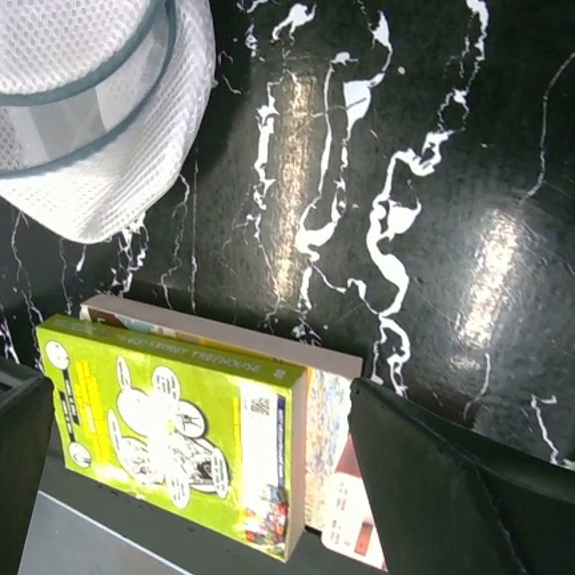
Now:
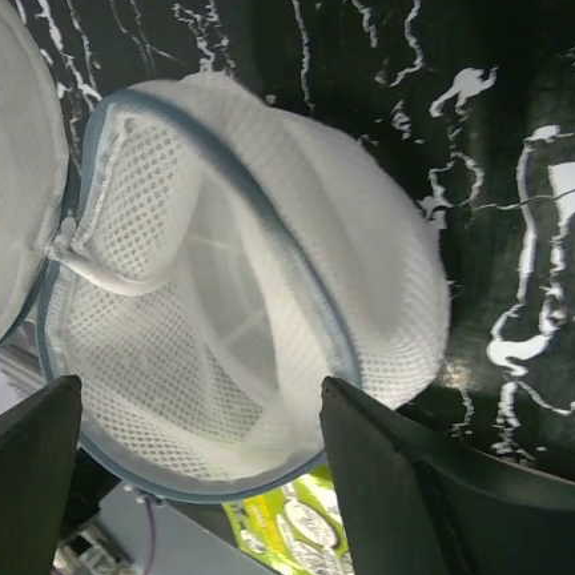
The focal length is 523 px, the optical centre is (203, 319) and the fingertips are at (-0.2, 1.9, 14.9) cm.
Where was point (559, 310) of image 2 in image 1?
[343, 200]
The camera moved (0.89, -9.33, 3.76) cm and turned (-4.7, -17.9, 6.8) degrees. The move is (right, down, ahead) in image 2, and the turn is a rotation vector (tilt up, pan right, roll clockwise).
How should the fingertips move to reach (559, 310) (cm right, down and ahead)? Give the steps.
Match in image 1: (343, 200)
Lens distortion: small
With the camera's turn undone = (343, 200) rotated by (4.7, 17.9, -6.8) degrees = (526, 103)
Disparity in y = 103 − 310 = -207 px
Pixels from centre = 103 − 319 = -216 px
Depth = (focal length × move down − pixels from centre × move ahead) / disparity = (523 × (-9.33) − (-216) × 3.76) / (-207) = (-4879.59 − (-812.16)) / (-207) = -4067.43 / (-207) = 19.6 cm
Right of the camera ≈ 13.5 cm
Down from the camera ≈ -0.3 cm
Offset = (right, down, depth) − fingertips = (13.5, -0.3, 19.6) − (-0.2, 1.9, 14.9) = (13.7, -2.2, 4.7) cm
Between the fingers? no
